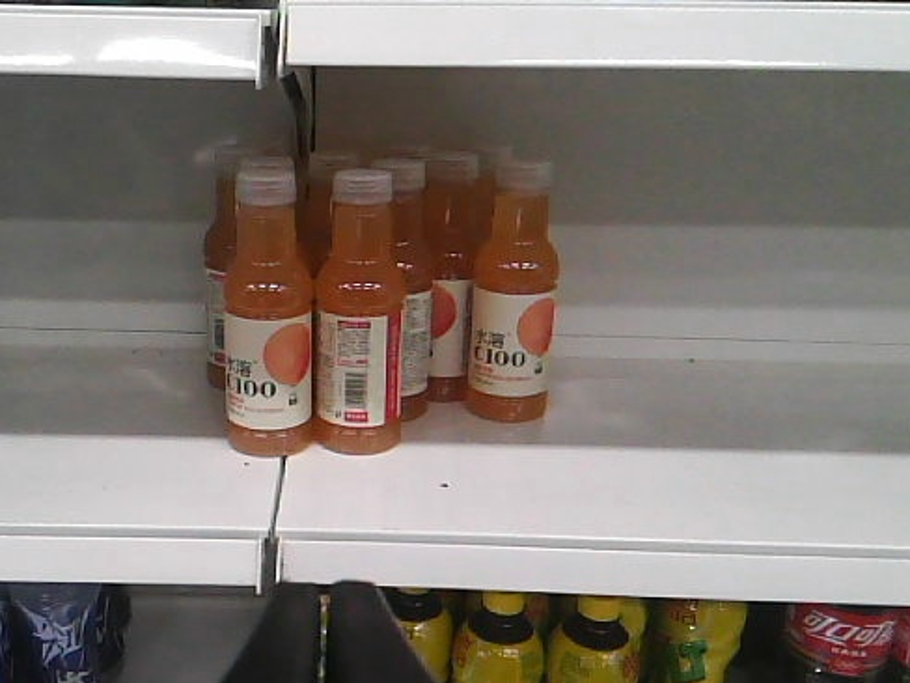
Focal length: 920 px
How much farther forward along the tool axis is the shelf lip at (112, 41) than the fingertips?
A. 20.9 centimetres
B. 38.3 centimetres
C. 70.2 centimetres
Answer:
B
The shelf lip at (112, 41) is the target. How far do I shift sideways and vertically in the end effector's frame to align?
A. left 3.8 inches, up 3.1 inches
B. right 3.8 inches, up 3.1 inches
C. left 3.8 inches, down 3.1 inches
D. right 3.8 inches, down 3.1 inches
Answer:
A
